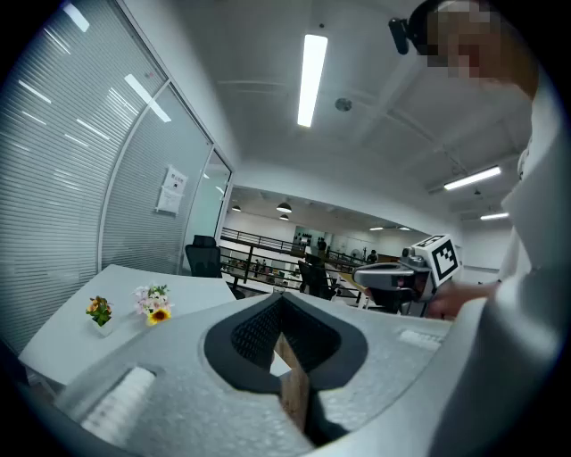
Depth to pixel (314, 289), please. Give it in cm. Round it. 203
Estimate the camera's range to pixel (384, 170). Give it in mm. 2928
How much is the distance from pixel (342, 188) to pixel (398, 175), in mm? 1927
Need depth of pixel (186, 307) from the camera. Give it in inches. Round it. 25
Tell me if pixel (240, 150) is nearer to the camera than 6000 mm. yes
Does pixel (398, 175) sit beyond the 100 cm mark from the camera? yes
